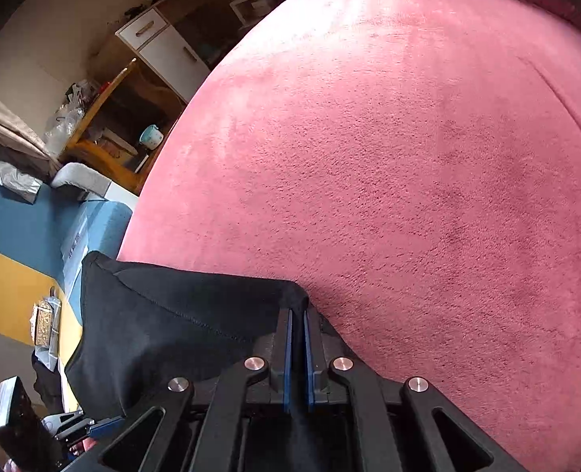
* **larger camera distance the teal cup at (150, 135) or the pants at (170, 324):** the teal cup
* **larger camera distance the pink cover at (416, 172) or the spot at (133, 223):** the spot at (133, 223)
* **larger camera distance the spot at (163, 228) or the spot at (390, 192):** the spot at (163, 228)
* **larger camera distance the spot at (430, 225) or the spot at (223, 88):** the spot at (223, 88)
* **larger camera distance the spot at (180, 212) or the spot at (388, 206):** the spot at (180, 212)
* **Euclidean distance the pants at (170, 324) to the pink cover at (416, 172):** 21.3 centimeters
